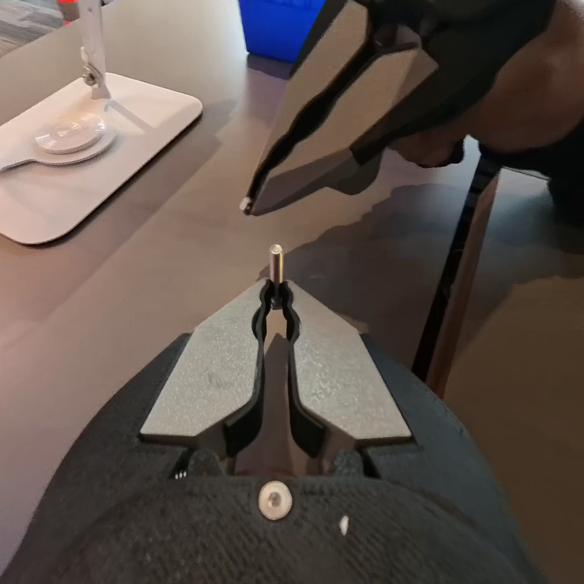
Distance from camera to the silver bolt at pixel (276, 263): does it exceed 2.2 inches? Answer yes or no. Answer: yes
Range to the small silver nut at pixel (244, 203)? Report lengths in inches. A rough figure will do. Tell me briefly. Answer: Close to 6 inches.
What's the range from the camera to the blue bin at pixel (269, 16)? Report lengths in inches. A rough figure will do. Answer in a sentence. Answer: The blue bin at pixel (269, 16) sits about 13 inches away.
